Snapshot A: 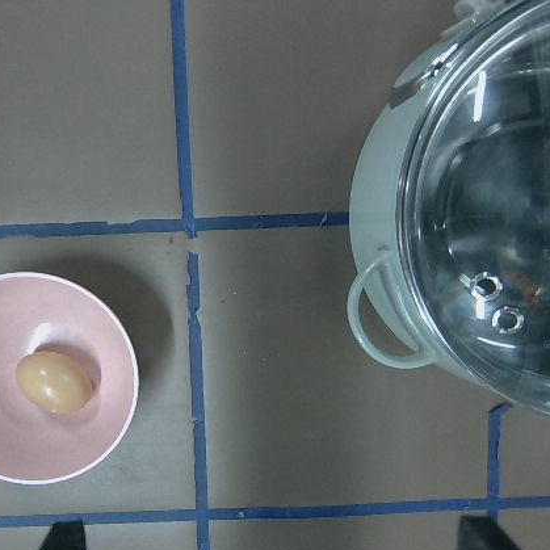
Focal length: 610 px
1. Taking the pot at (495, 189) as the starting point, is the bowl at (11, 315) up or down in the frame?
down
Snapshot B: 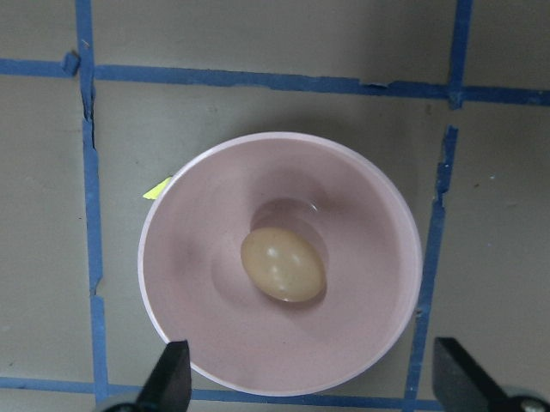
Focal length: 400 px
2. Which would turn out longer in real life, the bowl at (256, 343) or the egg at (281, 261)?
the bowl
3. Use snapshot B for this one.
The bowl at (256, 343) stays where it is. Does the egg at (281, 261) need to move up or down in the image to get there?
down
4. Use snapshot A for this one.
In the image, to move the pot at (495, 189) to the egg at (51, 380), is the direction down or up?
down
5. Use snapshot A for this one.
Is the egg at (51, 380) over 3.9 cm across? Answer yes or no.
yes
